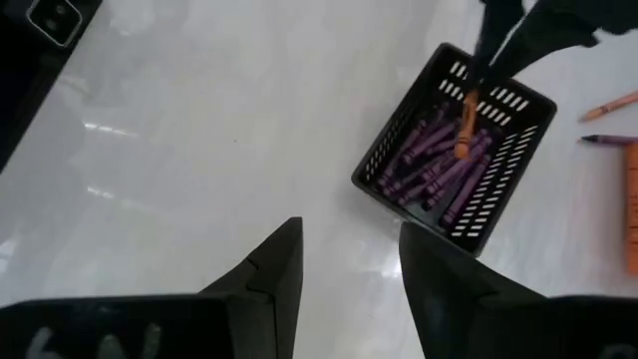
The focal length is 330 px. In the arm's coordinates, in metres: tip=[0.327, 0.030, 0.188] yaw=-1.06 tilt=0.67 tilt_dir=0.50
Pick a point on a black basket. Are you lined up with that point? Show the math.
Black basket: pixel (516, 111)
Where the gripper would land if it went straight down: (330, 267)
Offset right in the image ≈ 0.170 m
Offset up in the image ≈ 0.136 m
Image right, in the arm's axes = (cos(yaw), sin(yaw)) = (cos(-1.06), sin(-1.06)) = (0.489, -0.872)
Image up, in the arm's axes = (-sin(yaw), cos(yaw)) = (0.872, 0.489)
Move = offset right × image right + offset up × image up = 0.170 × (0.489, -0.872) + 0.136 × (0.872, 0.489) = (0.202, -0.082) m
New position = tip + move = (0.327, 0.030) + (0.202, -0.082) = (0.529, -0.052) m
Distance to move = √(0.202² + (-0.082)²) = 0.218 m
Lined up (within 0.02 m)? 0.218 ≥ 0.02, so no
